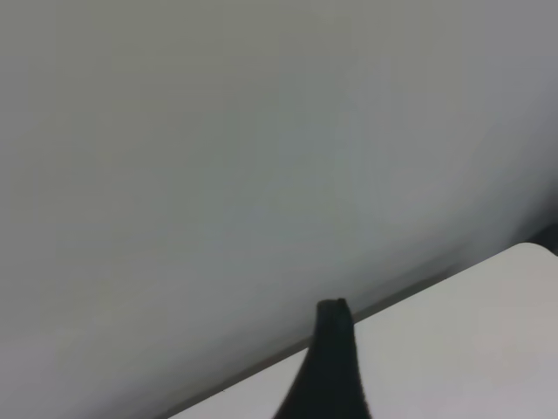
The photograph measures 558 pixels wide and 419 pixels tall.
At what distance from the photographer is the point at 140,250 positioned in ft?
1.327

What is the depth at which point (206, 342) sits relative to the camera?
551mm

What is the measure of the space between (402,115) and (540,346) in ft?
0.945

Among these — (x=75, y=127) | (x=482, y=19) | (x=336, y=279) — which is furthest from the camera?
(x=336, y=279)

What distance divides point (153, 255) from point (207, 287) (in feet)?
0.275

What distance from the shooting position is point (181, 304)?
18.99 inches

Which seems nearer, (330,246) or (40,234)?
(40,234)

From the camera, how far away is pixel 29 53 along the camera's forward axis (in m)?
0.264

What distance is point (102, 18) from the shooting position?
270mm

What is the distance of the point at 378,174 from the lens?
0.503m

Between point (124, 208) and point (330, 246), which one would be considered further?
point (330, 246)

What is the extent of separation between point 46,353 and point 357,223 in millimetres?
306

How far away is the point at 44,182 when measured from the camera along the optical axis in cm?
31.9

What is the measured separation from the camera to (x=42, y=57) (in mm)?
268

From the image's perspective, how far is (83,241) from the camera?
1.210 ft

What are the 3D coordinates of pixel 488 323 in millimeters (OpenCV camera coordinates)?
(216, 114, 571)

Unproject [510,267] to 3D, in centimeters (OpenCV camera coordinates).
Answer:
(26.8, 6.2, 64.1)

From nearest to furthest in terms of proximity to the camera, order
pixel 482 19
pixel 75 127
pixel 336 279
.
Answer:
pixel 75 127
pixel 482 19
pixel 336 279

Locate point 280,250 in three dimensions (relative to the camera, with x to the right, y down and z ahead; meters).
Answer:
(-0.004, 0.033, 0.507)

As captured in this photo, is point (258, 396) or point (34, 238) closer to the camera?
point (34, 238)

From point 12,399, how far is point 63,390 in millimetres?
42

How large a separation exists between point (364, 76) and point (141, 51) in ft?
0.567

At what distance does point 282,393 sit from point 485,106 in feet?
1.107
